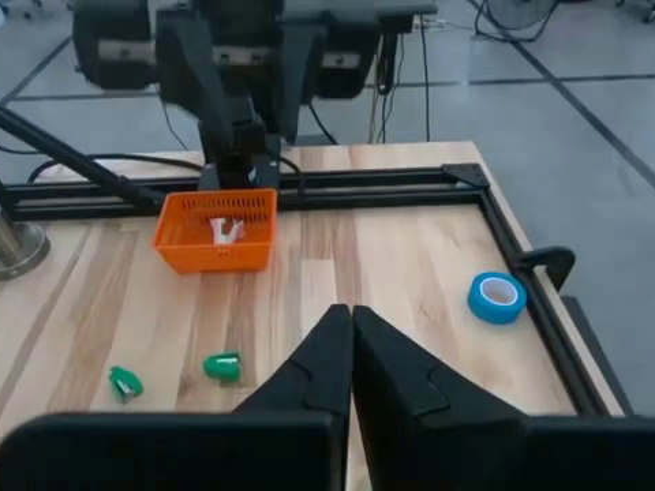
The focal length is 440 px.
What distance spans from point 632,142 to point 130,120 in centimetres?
281.4

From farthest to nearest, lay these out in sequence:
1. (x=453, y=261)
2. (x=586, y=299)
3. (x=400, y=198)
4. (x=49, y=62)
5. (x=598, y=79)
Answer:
(x=49, y=62) → (x=598, y=79) → (x=586, y=299) → (x=400, y=198) → (x=453, y=261)

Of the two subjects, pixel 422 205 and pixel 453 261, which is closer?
pixel 453 261

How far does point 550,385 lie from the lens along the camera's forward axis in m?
0.465

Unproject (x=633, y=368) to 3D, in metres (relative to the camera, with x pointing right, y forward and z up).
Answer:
(0.967, 1.430, -0.391)

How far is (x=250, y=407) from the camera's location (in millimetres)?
59

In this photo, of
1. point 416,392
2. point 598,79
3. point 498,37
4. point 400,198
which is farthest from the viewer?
point 498,37

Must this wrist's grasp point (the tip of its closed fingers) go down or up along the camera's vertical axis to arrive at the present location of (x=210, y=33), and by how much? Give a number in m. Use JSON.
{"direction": "up", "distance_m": 0.151}

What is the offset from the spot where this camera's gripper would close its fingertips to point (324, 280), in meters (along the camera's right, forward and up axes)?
(-0.011, 0.462, -0.026)

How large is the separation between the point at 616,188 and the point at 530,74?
1315 millimetres

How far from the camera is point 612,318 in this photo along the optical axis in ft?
5.164

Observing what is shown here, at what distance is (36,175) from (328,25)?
664 millimetres

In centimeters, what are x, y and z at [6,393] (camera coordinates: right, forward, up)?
(-34.1, 45.1, -15.7)

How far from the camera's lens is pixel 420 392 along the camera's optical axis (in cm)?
6.5

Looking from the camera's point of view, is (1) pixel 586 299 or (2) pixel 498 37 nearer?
(1) pixel 586 299

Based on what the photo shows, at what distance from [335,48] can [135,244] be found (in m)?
0.441

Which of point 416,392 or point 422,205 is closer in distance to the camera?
point 416,392

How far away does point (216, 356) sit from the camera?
18.42 inches

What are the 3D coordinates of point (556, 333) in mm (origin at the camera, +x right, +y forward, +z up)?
(252, 497, -97)

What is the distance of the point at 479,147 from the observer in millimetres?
2401

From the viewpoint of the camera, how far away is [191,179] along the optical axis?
0.703 m

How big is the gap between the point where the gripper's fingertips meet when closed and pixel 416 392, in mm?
45

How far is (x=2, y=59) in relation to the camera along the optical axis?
128.07 inches

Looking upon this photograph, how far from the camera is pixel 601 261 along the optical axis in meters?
1.781

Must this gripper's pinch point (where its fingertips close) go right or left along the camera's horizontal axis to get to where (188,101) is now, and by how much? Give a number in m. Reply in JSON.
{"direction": "left", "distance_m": 0.091}

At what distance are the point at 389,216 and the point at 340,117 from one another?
2.063 m

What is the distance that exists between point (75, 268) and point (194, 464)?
2.101ft
